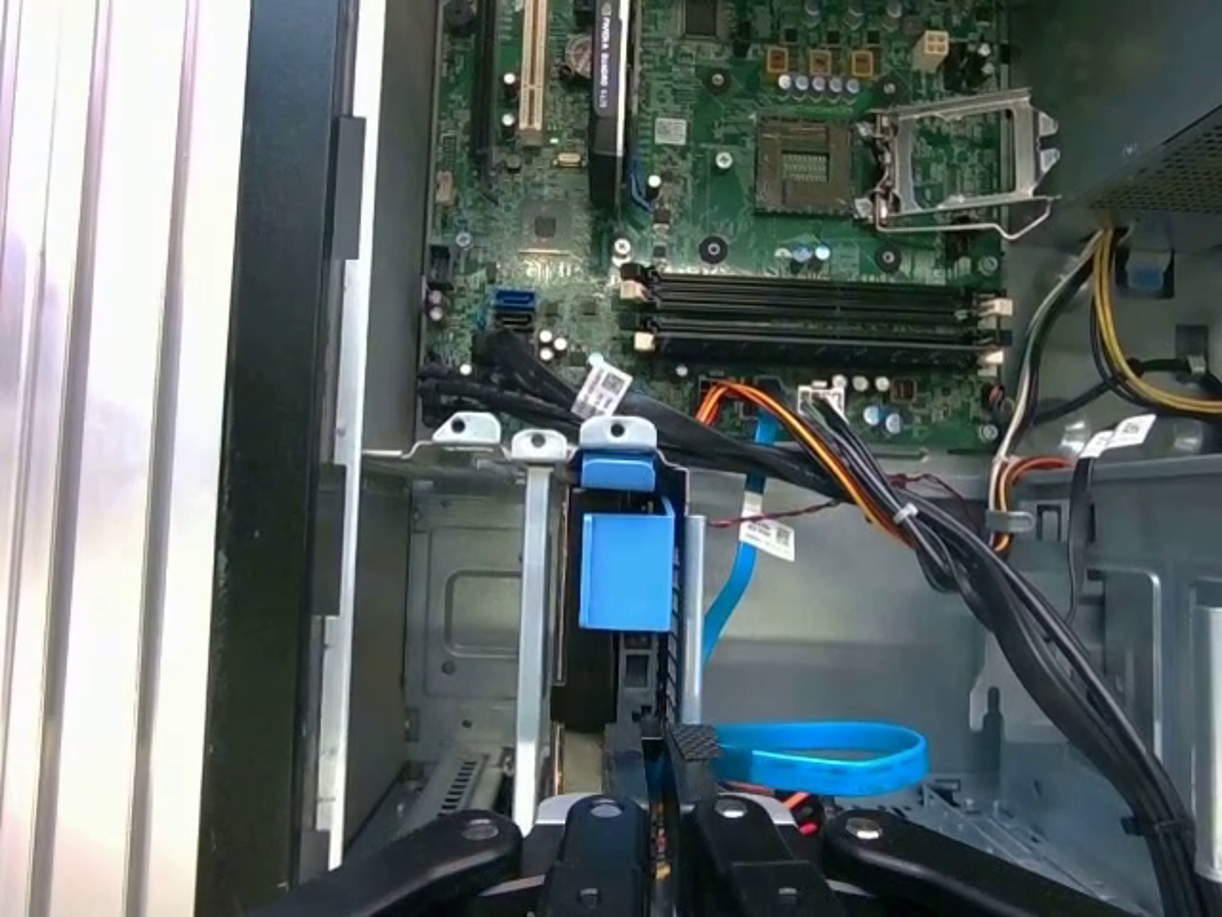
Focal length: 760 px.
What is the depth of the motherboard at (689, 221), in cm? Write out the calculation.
Actual span ≈ 22.9 cm
Edge pixels: (429, 219), (985, 225)
Apparent span = √((985 − 429)² + (225 − 219)²) = 556 px
Distance from the camera = focal length × actual span ÷ apparent span = 760 × 22.9 ÷ 556 = 31.3 cm
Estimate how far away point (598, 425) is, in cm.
17.3
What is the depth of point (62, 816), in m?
0.315
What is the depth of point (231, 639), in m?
0.151
